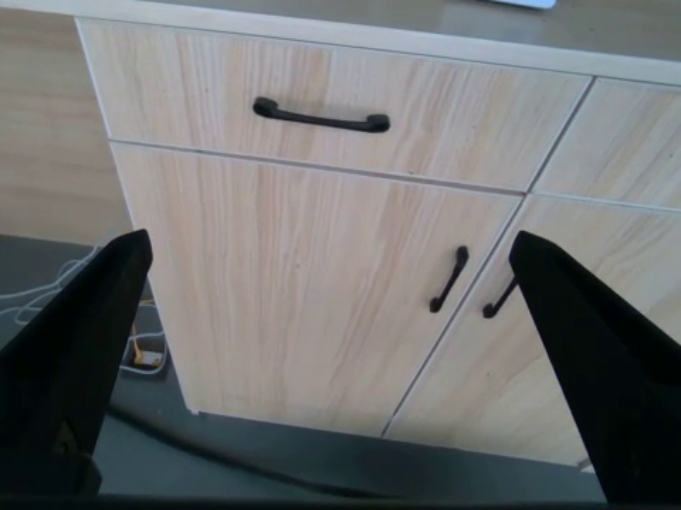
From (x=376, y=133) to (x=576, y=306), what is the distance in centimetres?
39.1

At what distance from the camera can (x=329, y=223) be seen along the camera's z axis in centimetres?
56.9

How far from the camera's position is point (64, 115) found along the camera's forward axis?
40.68 inches

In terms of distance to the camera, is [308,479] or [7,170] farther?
[7,170]

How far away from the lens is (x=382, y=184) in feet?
1.70

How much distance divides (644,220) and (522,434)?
1.974ft

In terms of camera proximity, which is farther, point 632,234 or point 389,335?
point 389,335

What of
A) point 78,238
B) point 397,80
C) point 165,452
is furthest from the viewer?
point 78,238

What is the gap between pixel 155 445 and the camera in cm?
106.0

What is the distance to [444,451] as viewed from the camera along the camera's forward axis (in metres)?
1.13

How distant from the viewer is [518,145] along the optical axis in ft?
1.55

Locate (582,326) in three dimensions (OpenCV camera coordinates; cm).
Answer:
(4.9, 1.5, 10.1)

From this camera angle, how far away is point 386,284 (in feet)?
2.13

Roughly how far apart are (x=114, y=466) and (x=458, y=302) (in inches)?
33.69

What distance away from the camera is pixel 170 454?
1053 millimetres

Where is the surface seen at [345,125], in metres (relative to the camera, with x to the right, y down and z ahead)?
(0.005, -0.120, 0.449)

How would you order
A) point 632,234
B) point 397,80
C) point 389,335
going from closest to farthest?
point 397,80
point 632,234
point 389,335

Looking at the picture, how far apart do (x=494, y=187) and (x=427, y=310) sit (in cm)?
23.3

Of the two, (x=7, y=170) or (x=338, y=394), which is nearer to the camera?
(x=338, y=394)

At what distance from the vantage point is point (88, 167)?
3.749ft

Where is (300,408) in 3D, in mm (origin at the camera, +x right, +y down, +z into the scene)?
(-84, 323, 991)

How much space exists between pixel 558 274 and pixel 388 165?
1.319ft

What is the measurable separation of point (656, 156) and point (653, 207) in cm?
6.9
